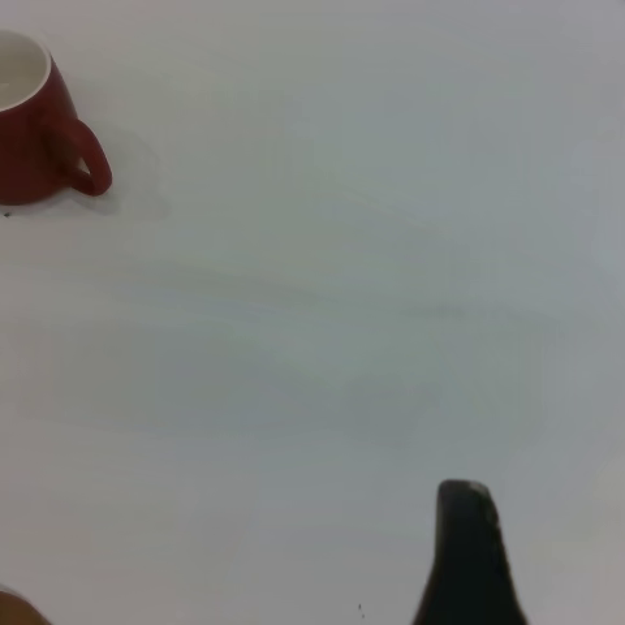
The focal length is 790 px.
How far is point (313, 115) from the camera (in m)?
0.618
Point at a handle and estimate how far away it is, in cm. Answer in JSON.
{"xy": [69, 130], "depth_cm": 50.8}
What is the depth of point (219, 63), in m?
0.638
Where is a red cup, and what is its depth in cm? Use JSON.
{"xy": [11, 139], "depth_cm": 50.2}
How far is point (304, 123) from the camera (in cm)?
61.3
